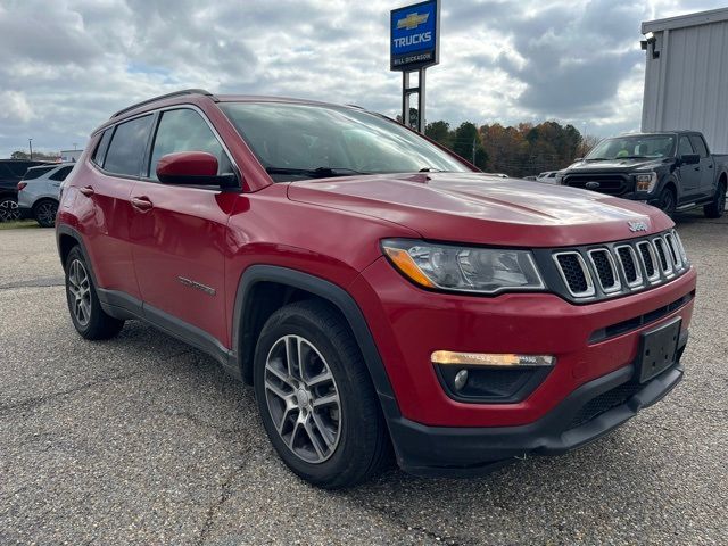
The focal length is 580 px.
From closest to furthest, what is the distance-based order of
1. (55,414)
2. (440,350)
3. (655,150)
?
(440,350) → (55,414) → (655,150)

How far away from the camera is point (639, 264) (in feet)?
7.30

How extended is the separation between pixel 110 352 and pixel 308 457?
2451 mm

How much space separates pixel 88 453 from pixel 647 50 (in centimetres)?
1406

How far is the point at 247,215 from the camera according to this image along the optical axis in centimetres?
259

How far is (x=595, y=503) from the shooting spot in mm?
2334

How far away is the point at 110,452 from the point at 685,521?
8.18 ft

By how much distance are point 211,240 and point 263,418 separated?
874mm

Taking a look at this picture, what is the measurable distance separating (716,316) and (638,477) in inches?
126

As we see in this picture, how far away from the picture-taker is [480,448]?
1.94m

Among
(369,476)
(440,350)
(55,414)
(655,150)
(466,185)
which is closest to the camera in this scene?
(440,350)

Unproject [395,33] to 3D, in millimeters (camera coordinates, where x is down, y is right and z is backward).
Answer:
(-6122, 800, -14836)

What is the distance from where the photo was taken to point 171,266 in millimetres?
3131

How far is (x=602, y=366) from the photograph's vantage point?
1.99 metres

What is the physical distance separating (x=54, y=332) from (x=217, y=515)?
10.8 ft

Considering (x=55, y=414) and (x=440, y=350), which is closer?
(x=440, y=350)

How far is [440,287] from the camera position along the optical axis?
1903 mm

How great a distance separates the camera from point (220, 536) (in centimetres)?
214

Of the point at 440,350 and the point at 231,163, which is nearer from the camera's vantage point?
the point at 440,350

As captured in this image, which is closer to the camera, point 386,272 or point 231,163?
point 386,272

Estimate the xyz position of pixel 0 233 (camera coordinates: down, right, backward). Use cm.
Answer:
(-96, -892, -1424)

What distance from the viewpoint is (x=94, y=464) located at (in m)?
2.64

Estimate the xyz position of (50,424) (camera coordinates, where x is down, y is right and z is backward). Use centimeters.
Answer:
(80, -166, -307)
